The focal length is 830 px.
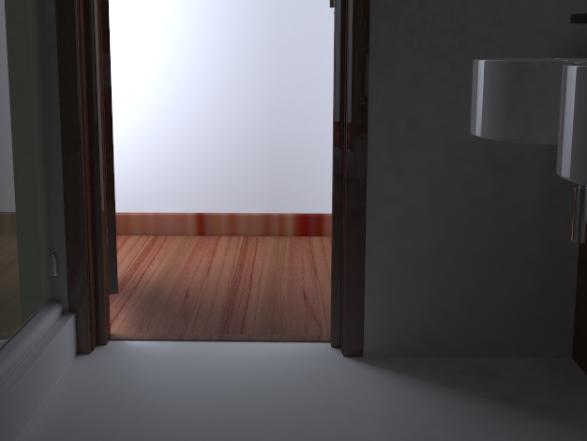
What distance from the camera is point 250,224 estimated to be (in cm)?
398

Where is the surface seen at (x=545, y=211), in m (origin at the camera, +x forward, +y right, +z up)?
(2.38, 0.71, 0.03)

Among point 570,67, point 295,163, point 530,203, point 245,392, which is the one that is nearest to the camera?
point 570,67

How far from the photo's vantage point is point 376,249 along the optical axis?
2401 millimetres

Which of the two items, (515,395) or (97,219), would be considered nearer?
(515,395)

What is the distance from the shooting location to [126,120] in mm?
3904

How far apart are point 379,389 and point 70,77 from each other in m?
1.20

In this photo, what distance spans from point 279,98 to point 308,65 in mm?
207

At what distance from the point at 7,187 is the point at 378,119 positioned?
101 cm

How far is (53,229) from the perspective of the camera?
2.39 meters

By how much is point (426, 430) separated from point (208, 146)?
7.29 ft

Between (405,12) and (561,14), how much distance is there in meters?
0.42

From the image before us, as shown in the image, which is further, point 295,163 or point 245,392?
point 295,163

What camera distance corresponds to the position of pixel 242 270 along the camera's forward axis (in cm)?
338

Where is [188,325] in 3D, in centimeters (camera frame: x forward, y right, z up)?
(272, -34, -34)

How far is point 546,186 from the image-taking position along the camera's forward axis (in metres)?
2.36

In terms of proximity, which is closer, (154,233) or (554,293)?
(554,293)

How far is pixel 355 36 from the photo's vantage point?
2.28 m

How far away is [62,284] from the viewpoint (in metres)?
2.42

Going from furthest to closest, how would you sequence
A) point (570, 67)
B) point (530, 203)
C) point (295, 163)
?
point (295, 163) → point (530, 203) → point (570, 67)

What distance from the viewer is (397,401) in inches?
85.2

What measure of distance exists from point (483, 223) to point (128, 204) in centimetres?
208

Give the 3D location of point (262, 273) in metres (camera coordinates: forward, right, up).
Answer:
(3.34, -0.13, -0.21)
